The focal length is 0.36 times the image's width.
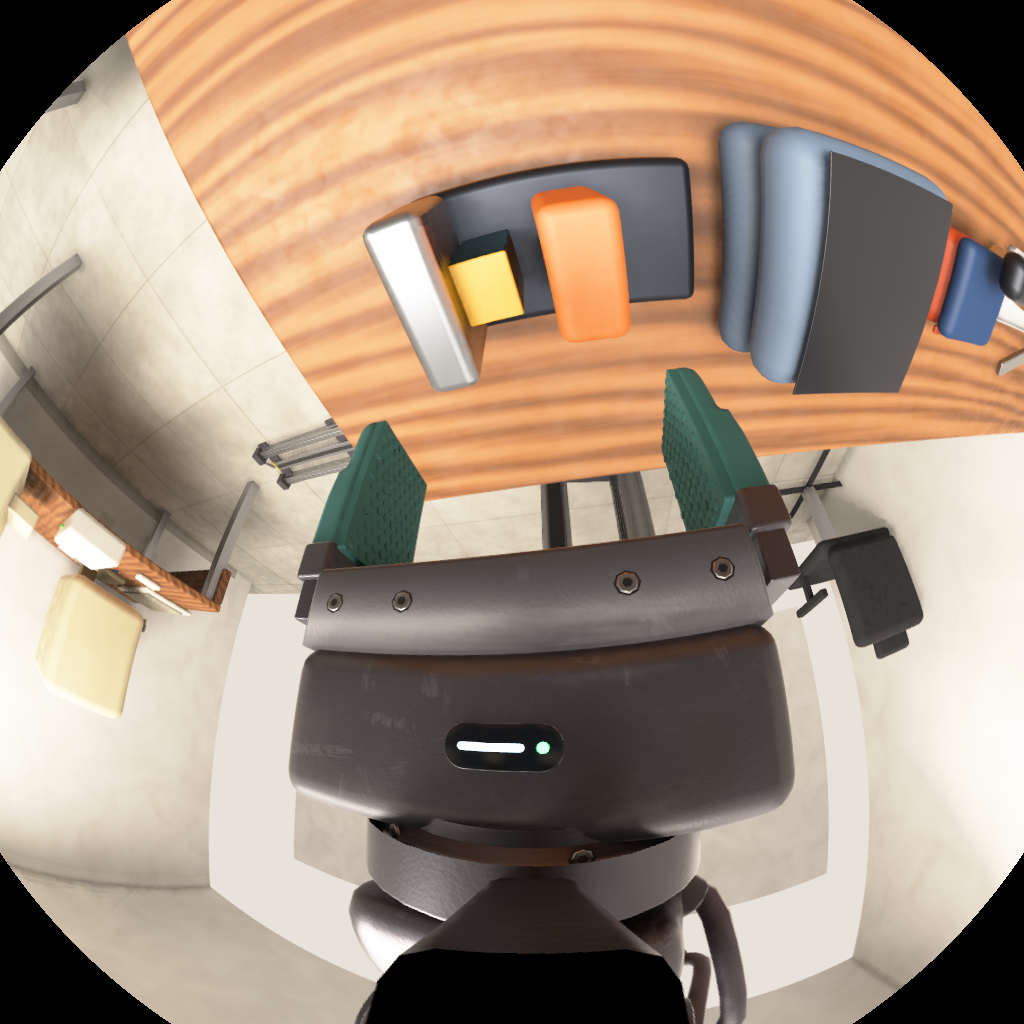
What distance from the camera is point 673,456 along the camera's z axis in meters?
0.12

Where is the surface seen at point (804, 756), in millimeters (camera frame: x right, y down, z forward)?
(3062, 2559, 2407)

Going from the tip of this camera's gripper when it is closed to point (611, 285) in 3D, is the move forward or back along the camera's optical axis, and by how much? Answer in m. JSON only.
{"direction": "forward", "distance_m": 0.065}

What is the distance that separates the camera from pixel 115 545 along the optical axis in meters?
0.76

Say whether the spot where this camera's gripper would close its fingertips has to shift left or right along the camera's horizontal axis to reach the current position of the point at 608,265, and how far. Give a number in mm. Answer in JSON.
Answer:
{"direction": "right", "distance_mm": 51}

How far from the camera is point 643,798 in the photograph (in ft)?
0.13

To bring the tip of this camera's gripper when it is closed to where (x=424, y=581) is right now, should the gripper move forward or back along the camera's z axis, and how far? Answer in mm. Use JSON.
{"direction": "back", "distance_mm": 56}

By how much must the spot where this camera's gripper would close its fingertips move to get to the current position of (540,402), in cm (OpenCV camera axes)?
(2.8, -10.3, 30.1)

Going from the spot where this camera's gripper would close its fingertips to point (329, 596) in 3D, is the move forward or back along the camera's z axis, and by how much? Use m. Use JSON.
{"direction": "back", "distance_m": 0.053}

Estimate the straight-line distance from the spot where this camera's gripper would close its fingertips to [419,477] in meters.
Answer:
0.05

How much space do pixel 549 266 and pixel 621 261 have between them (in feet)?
0.14

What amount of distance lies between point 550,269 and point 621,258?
4.4cm

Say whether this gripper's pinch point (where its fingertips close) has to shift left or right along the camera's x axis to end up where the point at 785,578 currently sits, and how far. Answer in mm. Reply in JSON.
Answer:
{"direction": "right", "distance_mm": 49}

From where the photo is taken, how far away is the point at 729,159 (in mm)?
159

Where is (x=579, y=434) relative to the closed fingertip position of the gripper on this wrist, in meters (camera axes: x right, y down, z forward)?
(0.081, -0.073, 0.342)

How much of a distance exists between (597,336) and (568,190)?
0.375 ft

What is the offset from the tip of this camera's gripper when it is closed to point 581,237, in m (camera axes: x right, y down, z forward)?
(0.033, -0.128, 0.041)

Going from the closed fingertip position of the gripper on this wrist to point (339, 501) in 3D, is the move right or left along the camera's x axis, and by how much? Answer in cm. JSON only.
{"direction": "left", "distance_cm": 5.8}

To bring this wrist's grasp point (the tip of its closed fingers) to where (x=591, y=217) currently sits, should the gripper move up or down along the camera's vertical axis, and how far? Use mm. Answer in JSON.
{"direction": "up", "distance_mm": 136}

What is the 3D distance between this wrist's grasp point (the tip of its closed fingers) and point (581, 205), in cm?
14.8
